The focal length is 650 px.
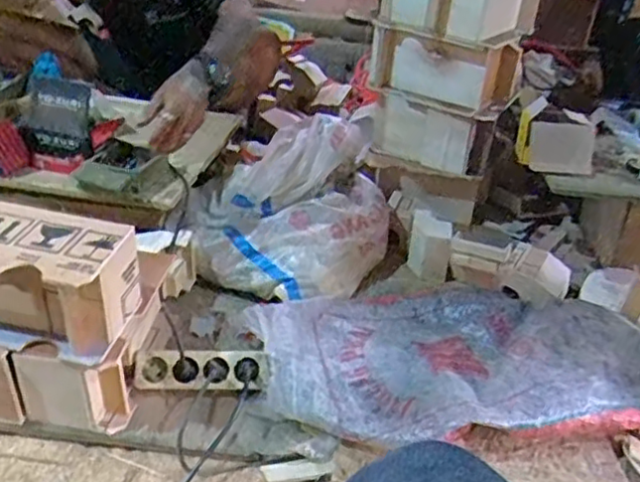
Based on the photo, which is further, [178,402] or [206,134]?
[206,134]

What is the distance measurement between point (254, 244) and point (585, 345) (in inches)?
21.65

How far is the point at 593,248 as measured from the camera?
1.37 m

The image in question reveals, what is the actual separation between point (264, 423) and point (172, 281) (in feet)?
0.92

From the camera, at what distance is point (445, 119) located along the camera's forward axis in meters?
1.31

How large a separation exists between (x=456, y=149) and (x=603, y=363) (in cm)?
56.0

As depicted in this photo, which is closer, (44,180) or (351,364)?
(351,364)

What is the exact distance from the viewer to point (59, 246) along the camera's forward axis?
0.82 metres

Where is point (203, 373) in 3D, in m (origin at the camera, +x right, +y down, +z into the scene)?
(-0.167, 0.190, 0.952)

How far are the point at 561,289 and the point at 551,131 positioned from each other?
11.07 inches

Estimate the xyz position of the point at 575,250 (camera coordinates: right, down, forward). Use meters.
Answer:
(0.538, 0.021, 1.368)

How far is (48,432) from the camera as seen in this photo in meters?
0.91

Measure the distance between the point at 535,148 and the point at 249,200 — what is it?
0.51 metres

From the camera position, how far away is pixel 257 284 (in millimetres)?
1113

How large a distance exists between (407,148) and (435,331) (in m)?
0.45

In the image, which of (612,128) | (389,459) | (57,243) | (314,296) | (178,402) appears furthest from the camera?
(612,128)

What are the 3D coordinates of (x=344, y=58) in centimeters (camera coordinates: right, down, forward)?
(8.0, -58.8, 210.2)

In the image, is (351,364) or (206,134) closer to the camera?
(351,364)

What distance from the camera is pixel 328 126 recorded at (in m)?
1.30

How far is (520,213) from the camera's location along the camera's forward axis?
142.8 centimetres

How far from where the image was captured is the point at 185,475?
34.37 inches

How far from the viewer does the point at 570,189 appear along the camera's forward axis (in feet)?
3.60

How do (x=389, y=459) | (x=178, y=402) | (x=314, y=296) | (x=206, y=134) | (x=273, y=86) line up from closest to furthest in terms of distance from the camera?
(x=389, y=459) < (x=178, y=402) < (x=314, y=296) < (x=206, y=134) < (x=273, y=86)
